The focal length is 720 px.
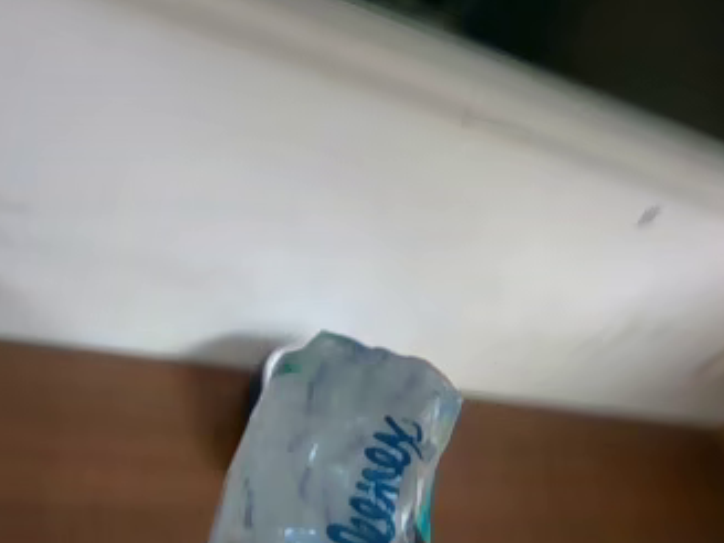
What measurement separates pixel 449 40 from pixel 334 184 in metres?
0.14

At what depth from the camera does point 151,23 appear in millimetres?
430

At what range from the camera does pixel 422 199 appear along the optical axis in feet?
1.97

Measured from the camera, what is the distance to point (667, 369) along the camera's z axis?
3.141ft

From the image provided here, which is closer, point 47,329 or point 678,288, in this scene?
point 47,329

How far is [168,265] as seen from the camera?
59.7cm

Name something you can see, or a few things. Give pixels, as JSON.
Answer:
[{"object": "tissue pack", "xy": [332, 491]}]

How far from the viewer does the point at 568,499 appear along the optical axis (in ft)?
2.95

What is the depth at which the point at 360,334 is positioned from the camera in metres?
0.74

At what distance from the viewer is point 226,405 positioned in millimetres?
720

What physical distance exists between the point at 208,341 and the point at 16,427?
18.9 cm

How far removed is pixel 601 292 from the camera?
30.41 inches

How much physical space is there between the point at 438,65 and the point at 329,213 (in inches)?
5.76

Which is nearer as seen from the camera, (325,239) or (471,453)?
(325,239)

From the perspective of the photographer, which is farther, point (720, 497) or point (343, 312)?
point (720, 497)

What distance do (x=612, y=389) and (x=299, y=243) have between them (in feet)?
1.85

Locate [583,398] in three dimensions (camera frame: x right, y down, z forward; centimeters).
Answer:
(29.7, 17.2, 97.7)

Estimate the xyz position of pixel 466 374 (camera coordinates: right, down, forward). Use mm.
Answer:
(123, 123, 857)
